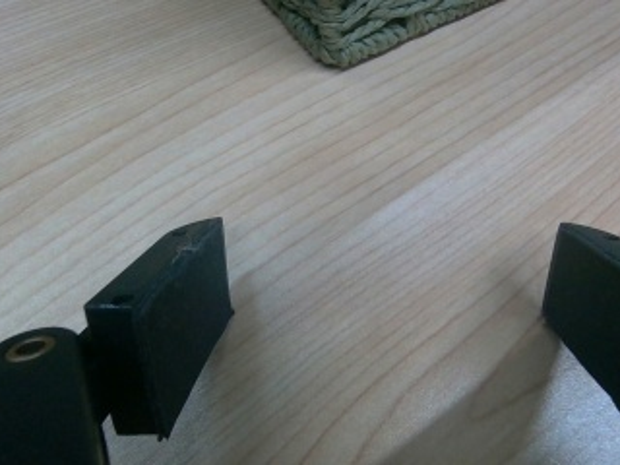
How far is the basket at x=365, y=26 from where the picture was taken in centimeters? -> 12.7 cm
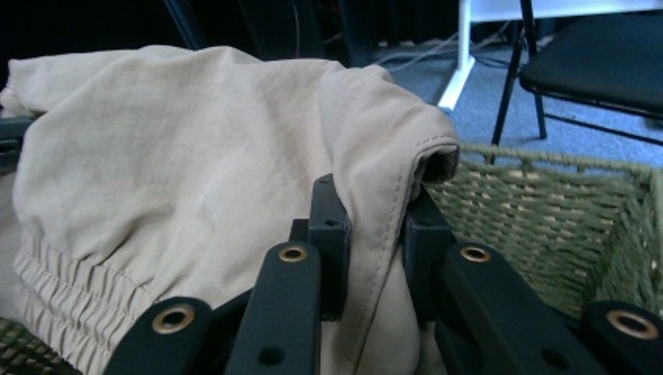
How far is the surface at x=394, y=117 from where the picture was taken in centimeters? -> 9.0 cm
